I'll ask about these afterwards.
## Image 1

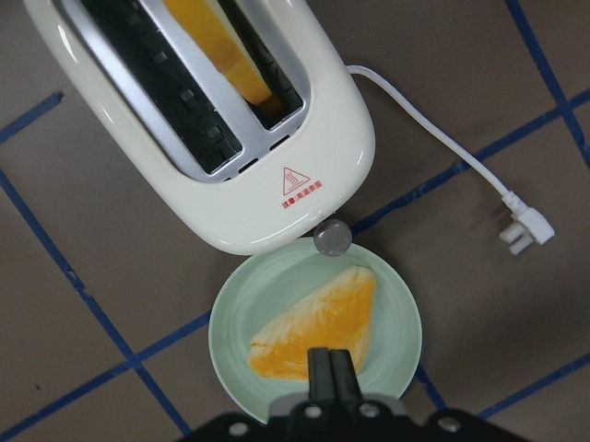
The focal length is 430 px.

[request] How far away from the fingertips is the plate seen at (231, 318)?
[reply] 261 mm
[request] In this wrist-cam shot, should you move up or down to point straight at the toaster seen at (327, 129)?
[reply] up
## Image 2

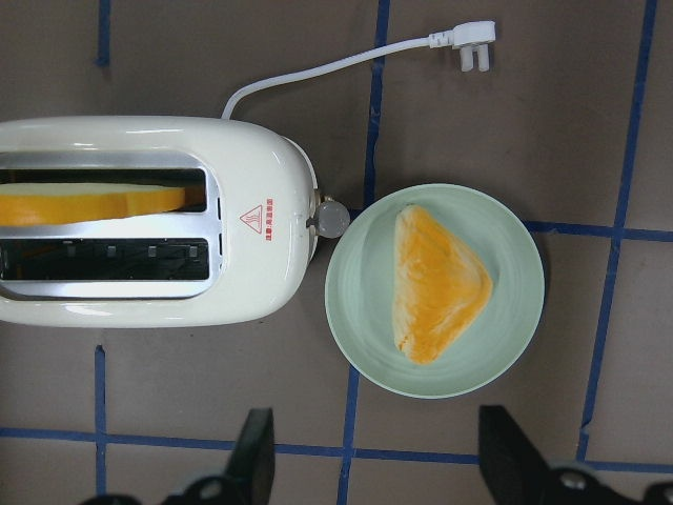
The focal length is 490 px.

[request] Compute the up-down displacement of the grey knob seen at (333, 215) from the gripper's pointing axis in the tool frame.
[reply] 66 mm up
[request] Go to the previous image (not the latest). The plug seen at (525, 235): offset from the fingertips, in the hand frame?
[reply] 192 mm to the right, 23 mm up, 230 mm forward
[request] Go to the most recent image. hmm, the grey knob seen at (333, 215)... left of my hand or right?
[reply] left
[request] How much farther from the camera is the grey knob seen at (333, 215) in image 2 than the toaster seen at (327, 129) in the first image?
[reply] 79 mm
